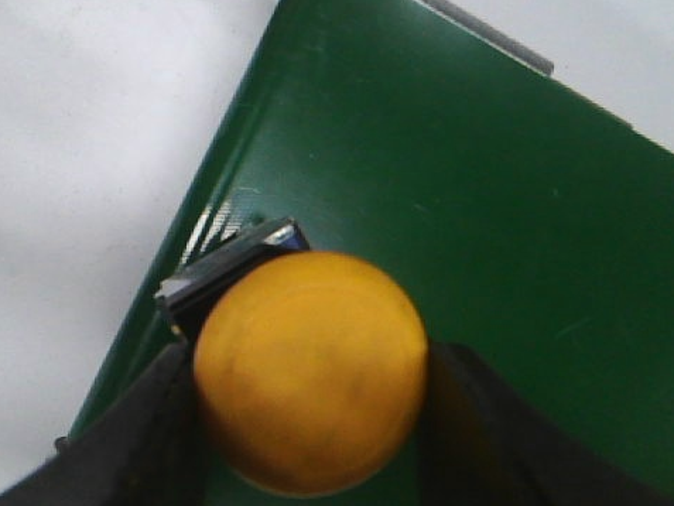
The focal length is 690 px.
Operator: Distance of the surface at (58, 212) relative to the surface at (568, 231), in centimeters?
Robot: About 17 centimeters apart.
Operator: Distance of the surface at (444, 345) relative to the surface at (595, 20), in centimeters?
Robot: About 22 centimeters apart.
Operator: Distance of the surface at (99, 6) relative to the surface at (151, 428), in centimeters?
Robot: About 19 centimeters apart.
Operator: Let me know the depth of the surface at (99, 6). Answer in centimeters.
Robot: Roughly 24 centimeters from the viewpoint.
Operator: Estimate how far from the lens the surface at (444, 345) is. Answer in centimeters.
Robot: Estimated at 12 centimeters.
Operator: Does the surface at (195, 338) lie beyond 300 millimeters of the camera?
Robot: no
